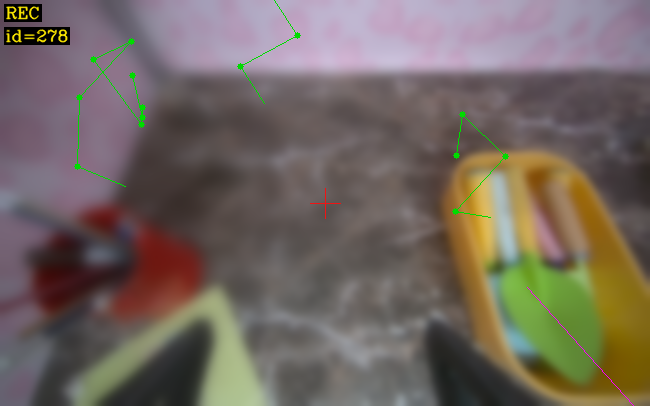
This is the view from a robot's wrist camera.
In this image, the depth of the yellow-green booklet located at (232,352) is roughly 26.9 cm.
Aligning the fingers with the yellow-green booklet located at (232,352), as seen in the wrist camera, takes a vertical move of 18.1 cm down.
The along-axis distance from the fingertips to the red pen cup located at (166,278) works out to 11.8 cm.
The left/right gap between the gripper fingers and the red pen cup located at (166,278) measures 16.0 cm left.
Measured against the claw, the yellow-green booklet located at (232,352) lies left.
